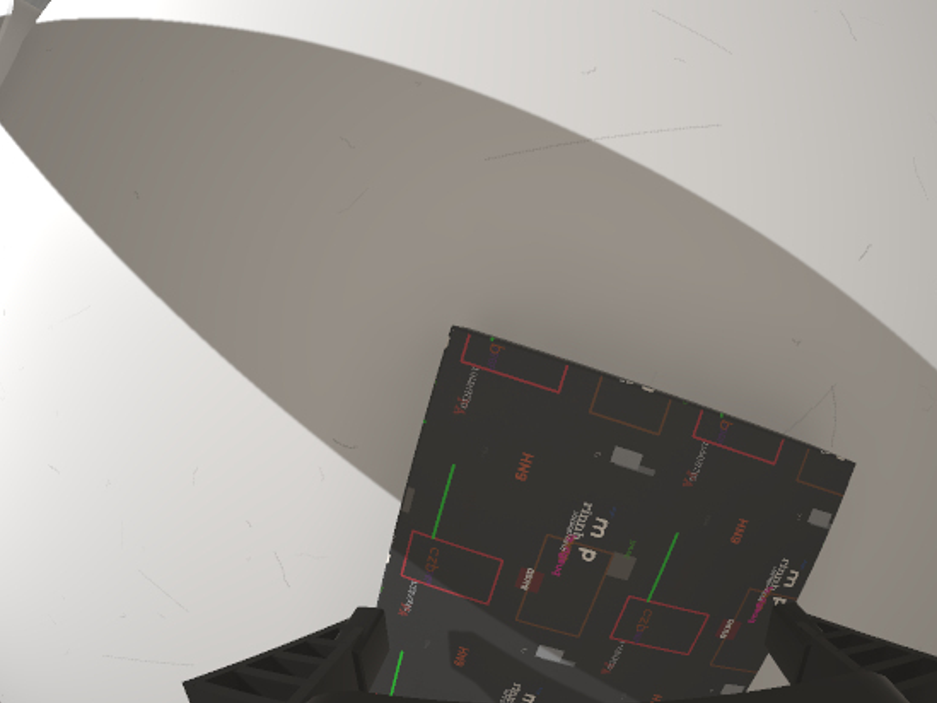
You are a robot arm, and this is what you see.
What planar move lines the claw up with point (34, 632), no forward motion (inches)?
left: 12.4 in / down: 3.4 in

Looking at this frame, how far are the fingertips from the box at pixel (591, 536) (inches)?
1.0 in

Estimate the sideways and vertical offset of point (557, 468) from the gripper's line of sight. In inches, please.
left: 0.3 in / up: 1.5 in

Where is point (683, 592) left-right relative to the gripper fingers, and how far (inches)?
right: 1.1 in

